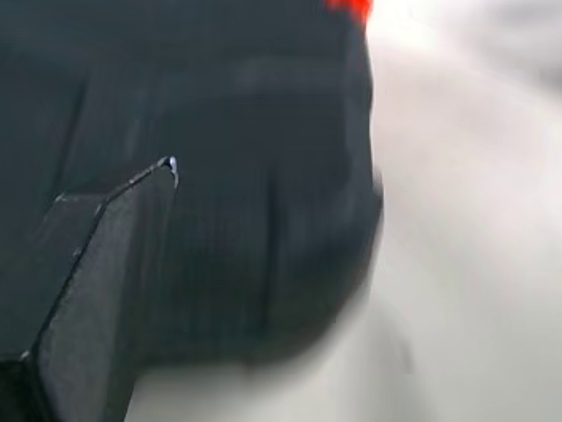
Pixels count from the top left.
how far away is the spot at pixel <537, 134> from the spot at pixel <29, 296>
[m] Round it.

0.23 metres.

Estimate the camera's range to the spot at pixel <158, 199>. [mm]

97 millimetres.

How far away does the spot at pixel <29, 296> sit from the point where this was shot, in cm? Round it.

7 centimetres.

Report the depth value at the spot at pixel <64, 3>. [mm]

181 millimetres.

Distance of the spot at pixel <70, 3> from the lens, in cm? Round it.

18 centimetres.

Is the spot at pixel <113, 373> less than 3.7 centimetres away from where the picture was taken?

No.

